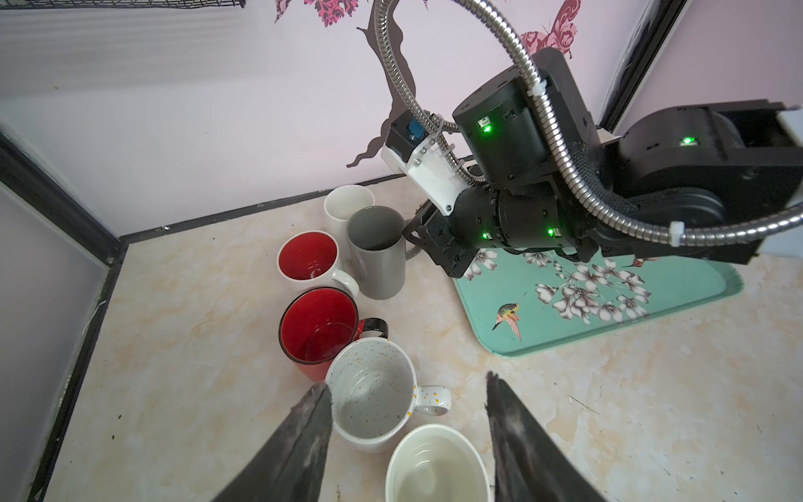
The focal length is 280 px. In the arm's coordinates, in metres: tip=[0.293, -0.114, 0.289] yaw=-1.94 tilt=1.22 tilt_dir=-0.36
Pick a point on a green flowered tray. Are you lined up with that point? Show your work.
Green flowered tray: at (545, 297)
Where the gripper would land, going straight down: (409, 483)
Offset right in the image ≈ 0.213 m
Offset up in the image ≈ 0.211 m
Image right, in the arm's axes = (cos(yaw), sin(yaw)) = (cos(-1.94), sin(-1.94)) = (-0.361, -0.933)
Image up, in the arm's axes = (-sin(yaw), cos(yaw)) = (0.933, -0.361)
Move = offset right * image right + offset up * image up = 0.213 * (-0.361, -0.933) + 0.211 * (0.933, -0.361) = (0.120, -0.275) m
Goal = tip + move = (0.293, -0.114) + (0.120, -0.275) = (0.413, -0.389) m
Length of the move = sqrt(0.120^2 + (-0.275)^2) = 0.300 m
Lined up (within 0.02 m)? 0.300 >= 0.02, so no
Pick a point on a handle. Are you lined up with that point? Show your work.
Handle: at (433, 396)
Where the gripper would land, going straight down: (409, 483)
Offset right in the image ≈ 0.025 m
Offset up in the image ≈ 0.056 m
Image right, in the arm's axes = (cos(yaw), sin(yaw)) = (cos(-1.94), sin(-1.94)) = (-0.361, -0.933)
Image up, in the arm's axes = (-sin(yaw), cos(yaw)) = (0.933, -0.361)
Move = offset right * image right + offset up * image up = 0.025 * (-0.361, -0.933) + 0.056 * (0.933, -0.361) = (0.043, -0.044) m
Goal = tip + move = (0.293, -0.114) + (0.043, -0.044) = (0.336, -0.158) m
Length of the move = sqrt(0.043^2 + (-0.044)^2) = 0.062 m
Lined up (within 0.02 m)? 0.062 >= 0.02, so no
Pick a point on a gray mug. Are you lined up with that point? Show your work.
Gray mug: at (374, 225)
Where the gripper would land, going straight down: (409, 483)
Offset right in the image ≈ -0.047 m
Offset up in the image ≈ 0.265 m
Image right, in the arm's axes = (cos(yaw), sin(yaw)) = (cos(-1.94), sin(-1.94)) = (-0.361, -0.933)
Image up, in the arm's axes = (-sin(yaw), cos(yaw)) = (0.933, -0.361)
Move = offset right * image right + offset up * image up = -0.047 * (-0.361, -0.933) + 0.265 * (0.933, -0.361) = (0.264, -0.052) m
Goal = tip + move = (0.293, -0.114) + (0.264, -0.052) = (0.557, -0.166) m
Length of the move = sqrt(0.264^2 + (-0.052)^2) = 0.269 m
Lined up (within 0.02 m)? 0.269 >= 0.02, so no
